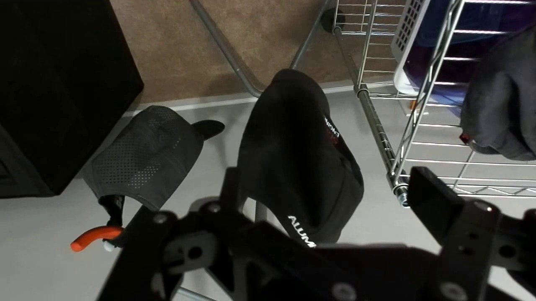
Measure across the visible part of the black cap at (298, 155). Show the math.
Actual span: about 14.2 cm
Opposite edges: (246, 125), (362, 193)
Apparent span = sqrt((362 - 246)^2 + (193 - 125)^2) = 134 px
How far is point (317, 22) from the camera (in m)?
1.135
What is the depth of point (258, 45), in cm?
130.7
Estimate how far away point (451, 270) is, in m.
0.075
